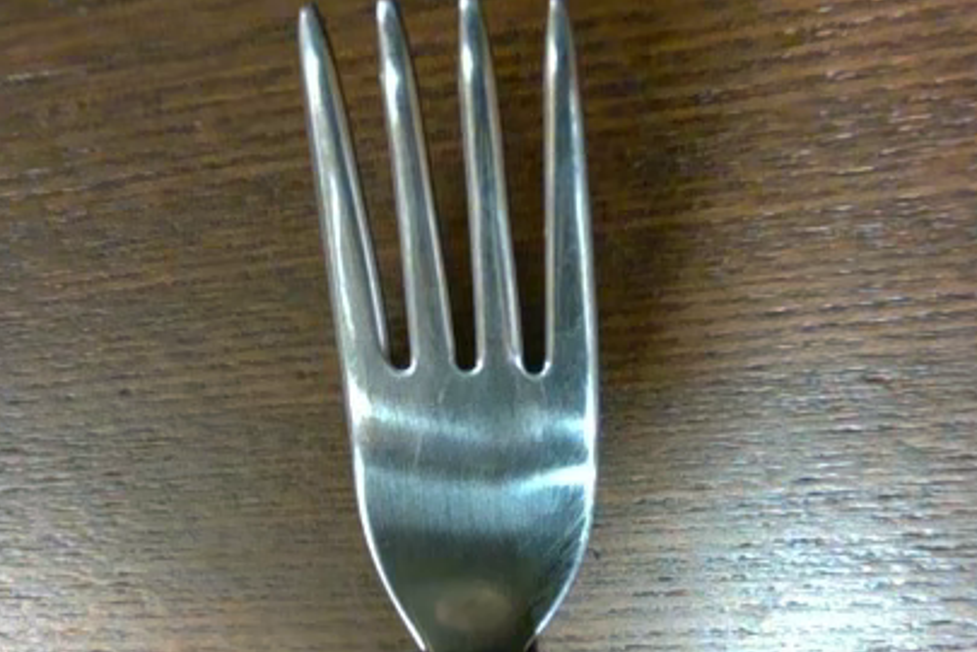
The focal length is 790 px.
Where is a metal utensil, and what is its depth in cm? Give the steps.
Position in the image: (469, 438)
Opposite edges: (350, 431), (596, 403)
Size in pixels = √((596 - 350)² + (431 - 403)²) = 248 px
Physical size ≈ 2.5 cm
Distance = focal length · physical size / size in pixels = 790 · 2.5 / 248 = 8.0 cm
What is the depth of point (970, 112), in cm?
6.9
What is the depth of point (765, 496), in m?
0.084
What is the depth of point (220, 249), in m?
0.082
